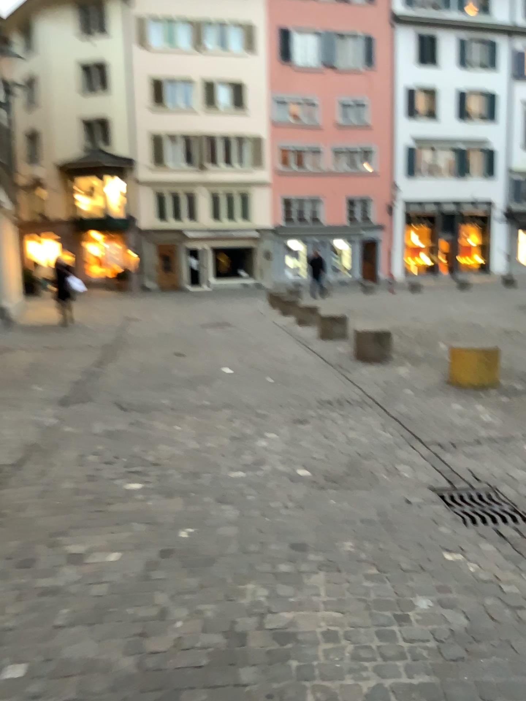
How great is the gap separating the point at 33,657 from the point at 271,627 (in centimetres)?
82

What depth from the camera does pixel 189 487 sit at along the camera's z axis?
3.42 meters

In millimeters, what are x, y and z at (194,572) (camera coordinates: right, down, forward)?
(-287, 977, 2486)

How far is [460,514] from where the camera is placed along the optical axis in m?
3.02

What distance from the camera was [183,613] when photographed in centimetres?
219

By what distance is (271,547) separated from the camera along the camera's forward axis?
2.67 metres

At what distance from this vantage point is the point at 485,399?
4977 millimetres

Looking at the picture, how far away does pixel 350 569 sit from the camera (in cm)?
247

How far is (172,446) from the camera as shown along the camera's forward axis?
4.15 m

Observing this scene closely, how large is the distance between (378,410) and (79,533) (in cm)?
272

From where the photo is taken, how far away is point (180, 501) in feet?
10.6

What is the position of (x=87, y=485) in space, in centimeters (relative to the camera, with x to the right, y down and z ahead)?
(-105, 86, 354)

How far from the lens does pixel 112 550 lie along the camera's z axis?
272 cm

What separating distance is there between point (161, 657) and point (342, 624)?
64cm

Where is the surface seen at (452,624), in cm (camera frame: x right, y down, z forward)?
(68, 101, 209)

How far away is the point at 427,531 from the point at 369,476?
750mm
